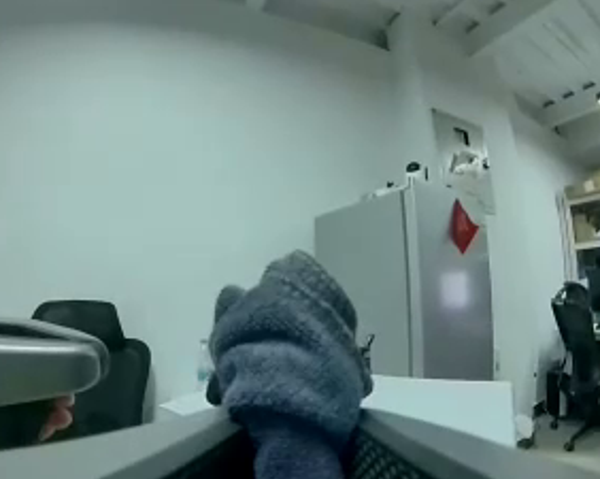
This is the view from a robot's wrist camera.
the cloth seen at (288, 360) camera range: 3.4 inches.
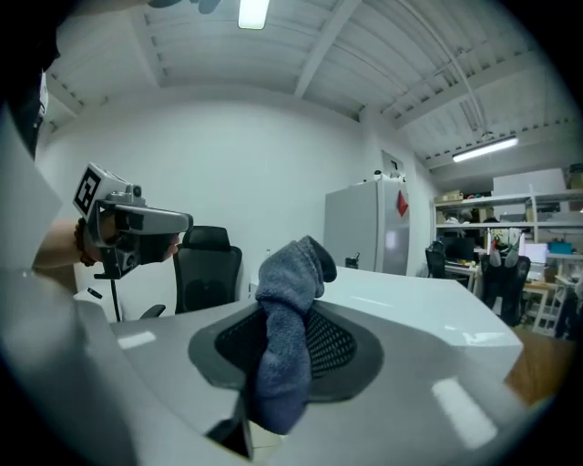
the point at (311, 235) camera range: 49.5 inches.
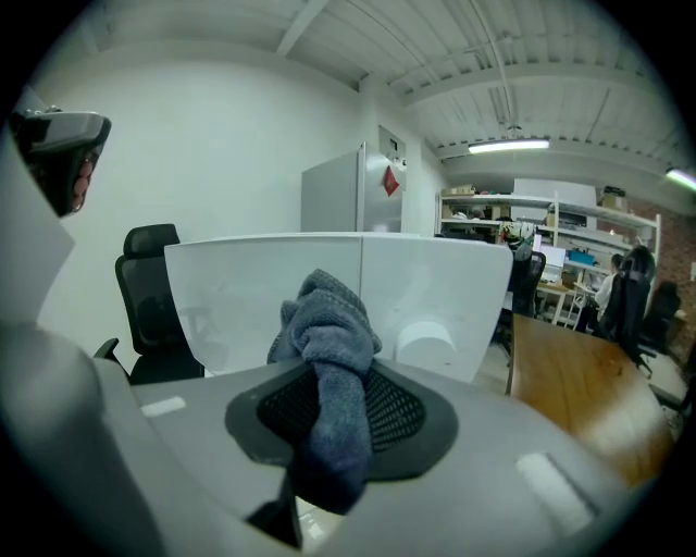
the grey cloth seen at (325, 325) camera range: 3.7 inches.
